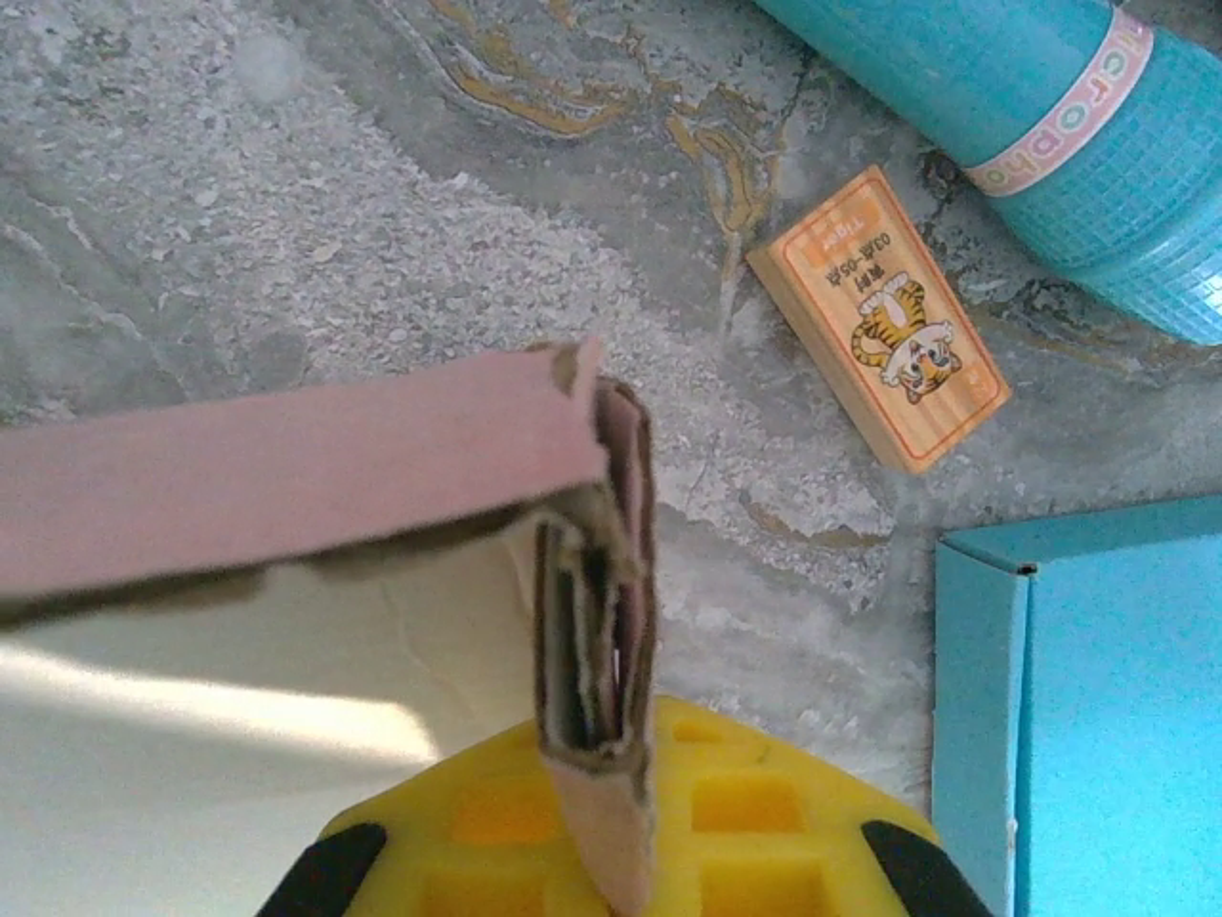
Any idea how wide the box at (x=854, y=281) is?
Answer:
About 0.031 m
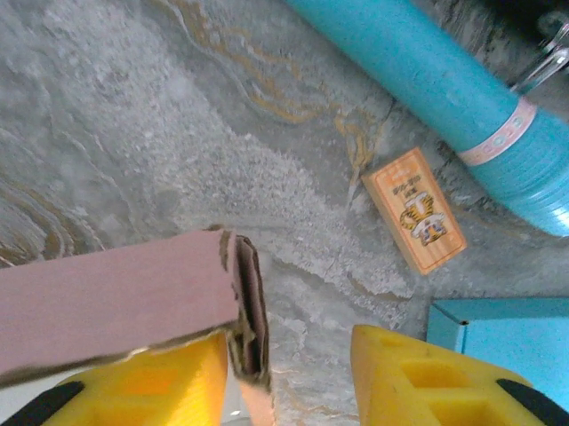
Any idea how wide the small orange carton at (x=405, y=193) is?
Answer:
About 0.031 m
